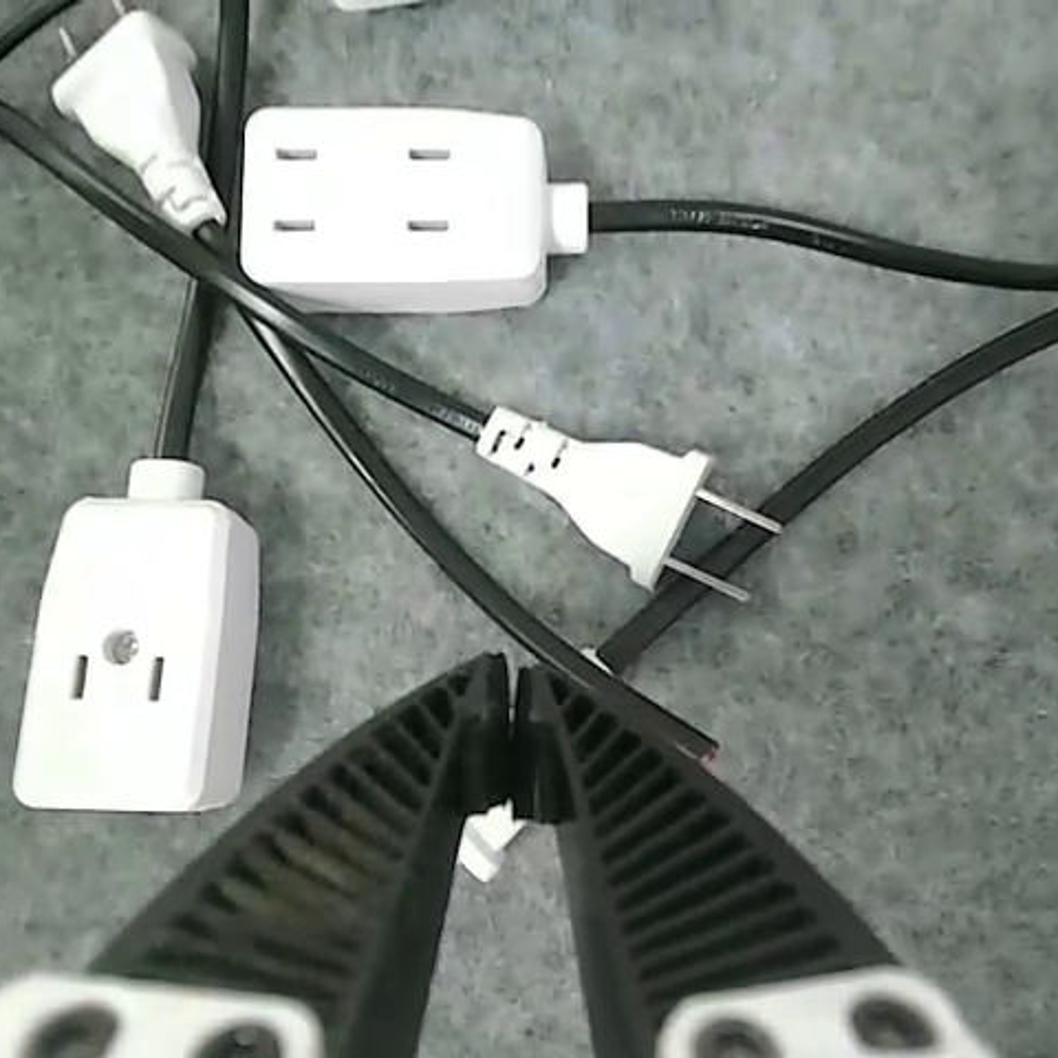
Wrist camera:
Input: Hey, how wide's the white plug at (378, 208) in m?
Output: 0.033
